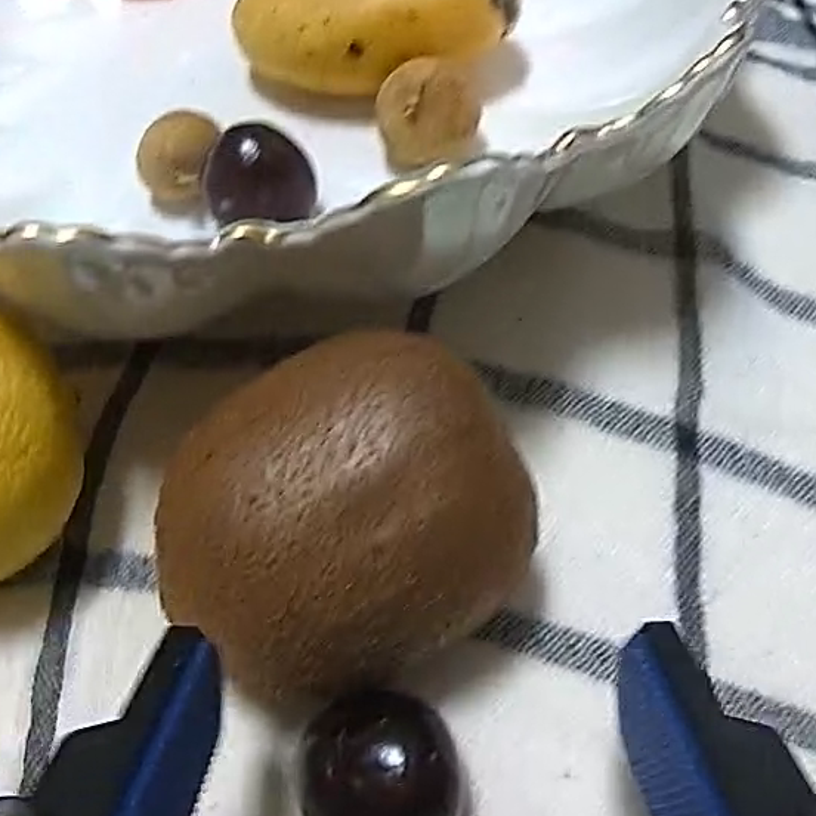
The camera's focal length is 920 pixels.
Q: Would recording the width of the dark round fruit at (374, 765) in place of the width of the kiwi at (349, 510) overestimate or underestimate the true width of the kiwi?
A: Underestimate.
Q: Suppose you set the kiwi and the dark round fruit at (374, 765) one over the other. Which one could be fully concealed beneath the other, the dark round fruit at (374, 765) or the kiwi?
A: The dark round fruit.
Q: If this photo were flipped upside down, would the dark round fruit at (374, 765) appear below the kiwi?
A: No.
